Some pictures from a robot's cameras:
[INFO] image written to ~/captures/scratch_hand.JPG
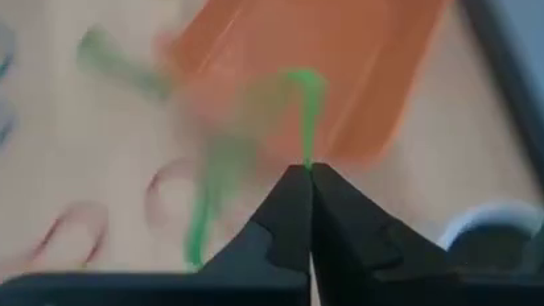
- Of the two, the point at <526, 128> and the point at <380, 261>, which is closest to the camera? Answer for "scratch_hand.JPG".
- The point at <380, 261>
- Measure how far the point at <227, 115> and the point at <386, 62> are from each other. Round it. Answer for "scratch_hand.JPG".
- Around 13cm
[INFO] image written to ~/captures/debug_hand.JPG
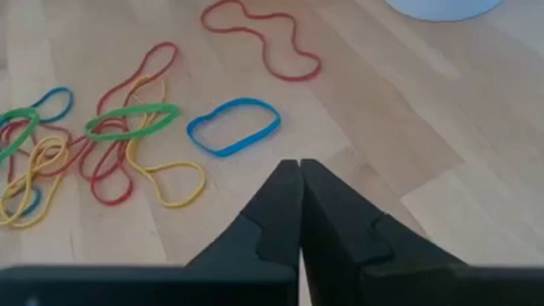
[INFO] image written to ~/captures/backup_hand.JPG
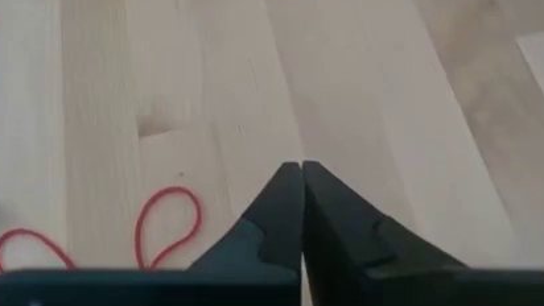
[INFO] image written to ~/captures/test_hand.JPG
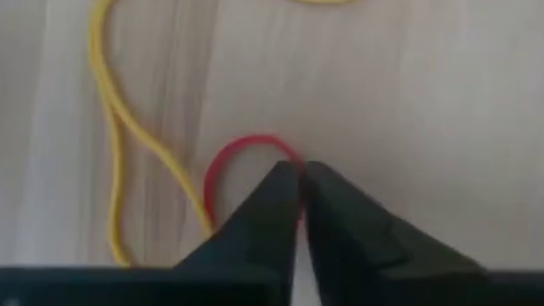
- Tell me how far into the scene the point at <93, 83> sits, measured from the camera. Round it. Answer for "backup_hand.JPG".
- Around 27cm
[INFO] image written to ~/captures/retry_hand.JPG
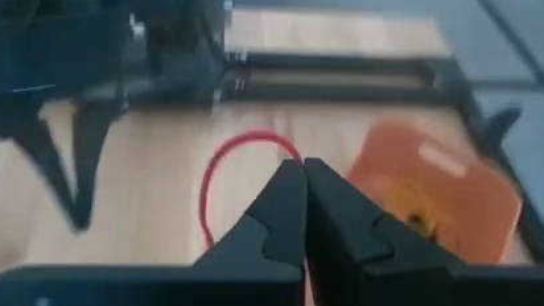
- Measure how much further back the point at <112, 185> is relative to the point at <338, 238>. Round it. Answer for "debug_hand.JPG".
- Around 24cm
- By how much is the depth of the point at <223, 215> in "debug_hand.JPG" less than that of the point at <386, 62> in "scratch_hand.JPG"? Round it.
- 5cm
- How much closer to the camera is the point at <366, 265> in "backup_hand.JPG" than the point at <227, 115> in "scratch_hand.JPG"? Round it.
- 24cm
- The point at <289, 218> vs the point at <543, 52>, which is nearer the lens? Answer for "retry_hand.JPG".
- The point at <289, 218>
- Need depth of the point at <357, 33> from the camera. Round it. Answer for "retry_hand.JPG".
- Around 63cm
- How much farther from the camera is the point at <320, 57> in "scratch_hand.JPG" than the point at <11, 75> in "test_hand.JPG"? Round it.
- 22cm
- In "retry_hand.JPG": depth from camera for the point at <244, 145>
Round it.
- Around 48cm
